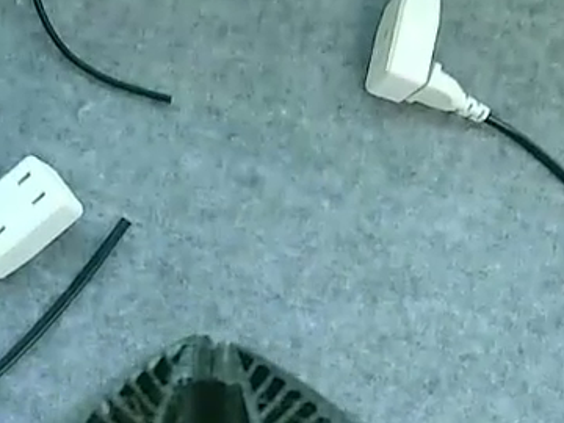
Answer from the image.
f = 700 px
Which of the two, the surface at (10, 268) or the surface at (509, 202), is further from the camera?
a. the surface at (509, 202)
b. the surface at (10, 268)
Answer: a.
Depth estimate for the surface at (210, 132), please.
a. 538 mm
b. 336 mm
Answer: b.
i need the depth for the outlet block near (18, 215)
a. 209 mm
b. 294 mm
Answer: b.
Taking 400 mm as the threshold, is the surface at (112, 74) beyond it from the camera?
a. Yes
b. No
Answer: b.
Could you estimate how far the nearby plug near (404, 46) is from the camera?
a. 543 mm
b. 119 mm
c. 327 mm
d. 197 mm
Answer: c.
